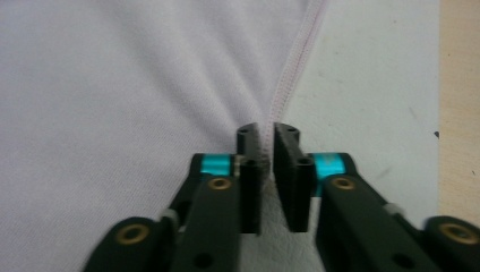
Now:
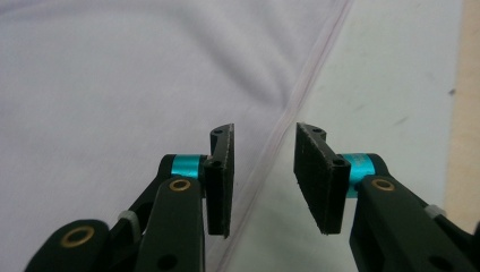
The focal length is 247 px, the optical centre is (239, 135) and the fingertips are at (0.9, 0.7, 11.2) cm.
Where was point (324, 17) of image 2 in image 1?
[294, 31]
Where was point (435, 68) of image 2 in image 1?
[417, 103]
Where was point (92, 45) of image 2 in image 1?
out of view
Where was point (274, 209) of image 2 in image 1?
out of view
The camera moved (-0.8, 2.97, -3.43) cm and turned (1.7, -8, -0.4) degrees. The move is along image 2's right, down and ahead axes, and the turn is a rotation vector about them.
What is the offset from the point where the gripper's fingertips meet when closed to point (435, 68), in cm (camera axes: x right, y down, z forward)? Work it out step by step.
Match in image 1: (417, 103)
Lens distortion: small
Without the rotation = (417, 103) rotated by (-1.7, 8, 0.4) degrees = (475, 108)
Shift in x = 475 - 435 = 40 px
Pixels from centre = 475 - 239 = 236 px
Depth = (focal length * move right - pixels from centre * move ahead) / shift = (247 * (-0.8) - 236 * (-3.43)) / 40 = (-197.6 - (-809.48)) / 40 = 611.88 / 40 = 15.3 cm
Right of the camera ≈ 12.3 cm
Down from the camera ≈ -4.2 cm
Offset = (right, down, depth) - fingertips = (12.3, -4.2, 15.3) - (0.9, 0.7, 11.2) = (11.4, -4.9, 4.1) cm
Between the fingers? no
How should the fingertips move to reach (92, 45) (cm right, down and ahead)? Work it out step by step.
Match in image 1: out of view, so can't triangulate
Depth ≈ 22.1 cm
Right of the camera ≈ -13.3 cm
Down from the camera ≈ -8.1 cm
Offset = (right, down, depth) - fingertips = (-13.3, -8.1, 22.1) - (0.9, 0.7, 11.2) = (-14.2, -8.8, 10.9) cm
Between the fingers? no
